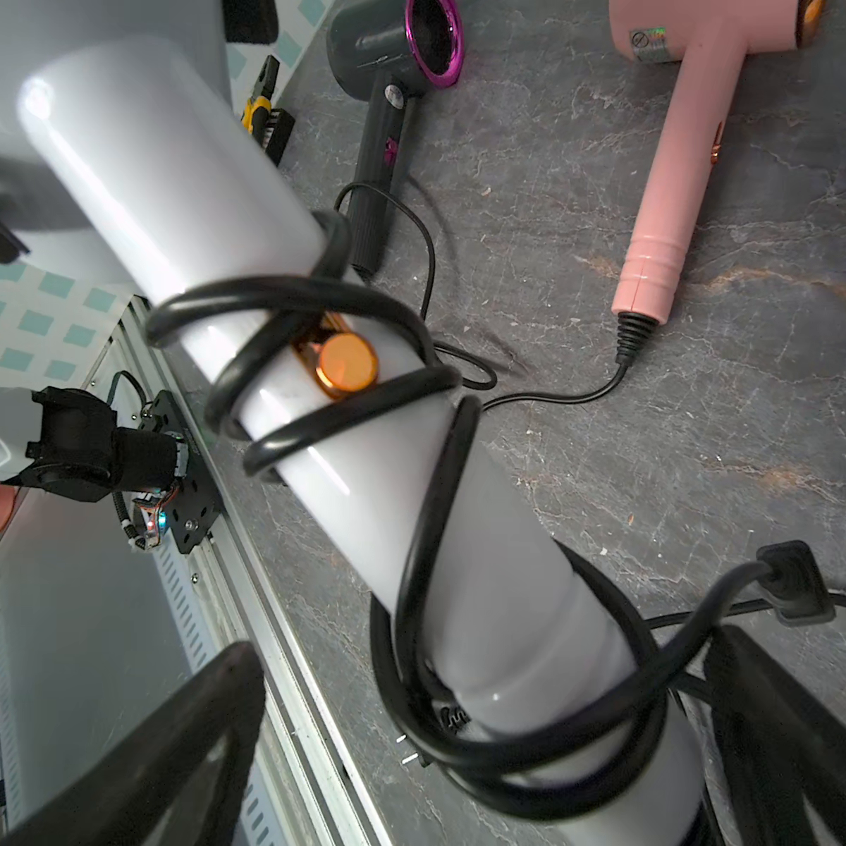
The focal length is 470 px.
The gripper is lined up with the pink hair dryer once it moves 0.13 m right and 0.15 m up.
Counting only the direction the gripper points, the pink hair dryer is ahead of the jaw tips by 0.28 m.
